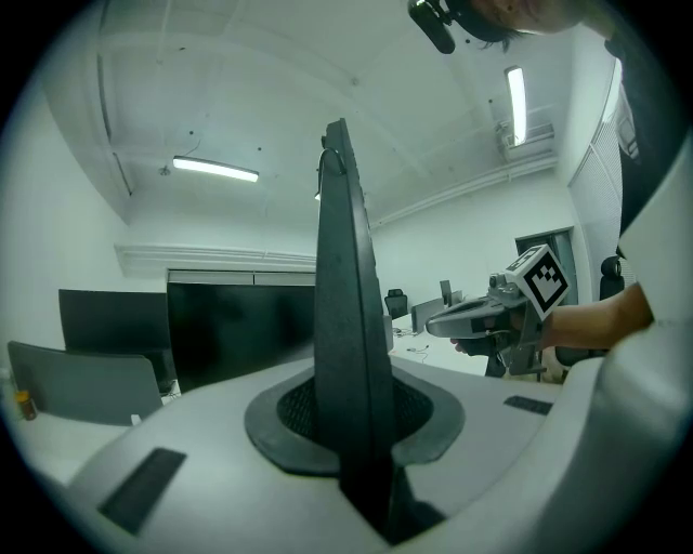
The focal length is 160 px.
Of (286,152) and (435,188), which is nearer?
(286,152)

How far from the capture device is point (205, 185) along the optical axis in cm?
224.9

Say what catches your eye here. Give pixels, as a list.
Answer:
- keyboard [344, 303]

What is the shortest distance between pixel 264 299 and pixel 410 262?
3704 millimetres

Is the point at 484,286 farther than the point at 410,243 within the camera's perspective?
No

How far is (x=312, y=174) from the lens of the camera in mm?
2849

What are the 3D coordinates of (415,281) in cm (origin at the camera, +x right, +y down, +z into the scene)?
(155.4, 15.6, 358.8)

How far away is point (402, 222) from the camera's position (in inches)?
150.34

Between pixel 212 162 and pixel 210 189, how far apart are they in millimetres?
1254

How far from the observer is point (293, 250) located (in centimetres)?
372.2

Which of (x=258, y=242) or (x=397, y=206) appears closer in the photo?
(x=258, y=242)

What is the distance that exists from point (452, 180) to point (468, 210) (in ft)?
2.91

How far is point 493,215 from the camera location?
94.76 inches

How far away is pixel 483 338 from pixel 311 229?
4.28 m

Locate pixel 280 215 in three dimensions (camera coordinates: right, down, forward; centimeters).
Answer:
(-157.4, -140.4, 357.6)

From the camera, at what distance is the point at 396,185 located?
334.6cm

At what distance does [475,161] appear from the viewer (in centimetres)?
242.9

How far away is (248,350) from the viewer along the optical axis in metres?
0.34
